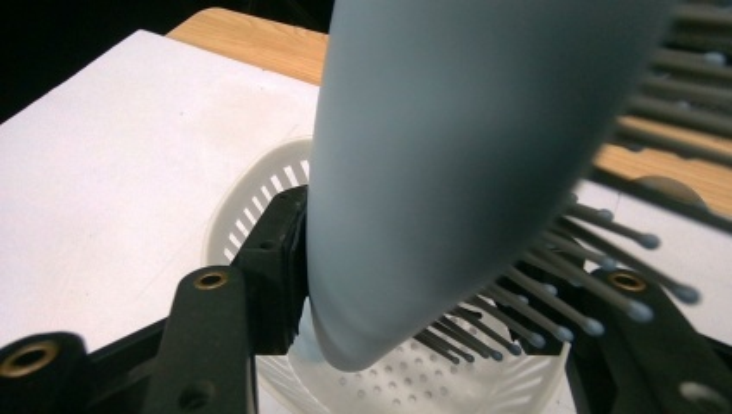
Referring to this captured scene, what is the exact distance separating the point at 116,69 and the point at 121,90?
4.2 cm

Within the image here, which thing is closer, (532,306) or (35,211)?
(532,306)

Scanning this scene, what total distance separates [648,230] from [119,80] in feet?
1.564

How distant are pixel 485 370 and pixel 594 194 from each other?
141mm

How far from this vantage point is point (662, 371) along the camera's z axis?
52mm

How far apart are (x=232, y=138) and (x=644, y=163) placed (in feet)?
1.066

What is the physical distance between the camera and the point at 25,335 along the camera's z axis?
23.3 centimetres

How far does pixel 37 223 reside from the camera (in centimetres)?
28.5

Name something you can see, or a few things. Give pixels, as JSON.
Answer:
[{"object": "light blue hairbrush", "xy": [448, 156]}]

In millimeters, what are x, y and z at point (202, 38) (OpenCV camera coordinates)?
(-195, -202, 449)

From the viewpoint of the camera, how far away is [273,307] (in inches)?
3.03

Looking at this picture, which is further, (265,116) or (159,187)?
(265,116)

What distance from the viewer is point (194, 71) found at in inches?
14.89

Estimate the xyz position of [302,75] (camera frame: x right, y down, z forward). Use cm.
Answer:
(-6.5, -13.7, 38.9)

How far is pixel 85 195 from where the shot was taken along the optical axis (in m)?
0.296

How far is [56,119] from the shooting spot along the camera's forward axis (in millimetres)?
356

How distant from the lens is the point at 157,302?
0.236m

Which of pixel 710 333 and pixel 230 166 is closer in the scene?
pixel 710 333
